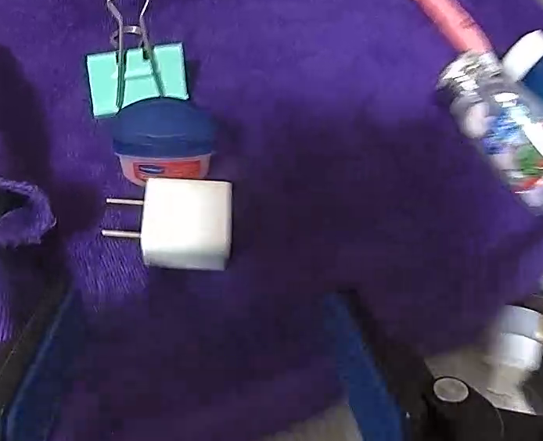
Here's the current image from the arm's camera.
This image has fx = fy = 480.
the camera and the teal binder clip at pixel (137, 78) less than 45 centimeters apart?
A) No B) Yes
B
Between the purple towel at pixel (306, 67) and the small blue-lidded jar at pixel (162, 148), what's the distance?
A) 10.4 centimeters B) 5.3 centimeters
A
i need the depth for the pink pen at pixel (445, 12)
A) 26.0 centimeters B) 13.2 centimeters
A
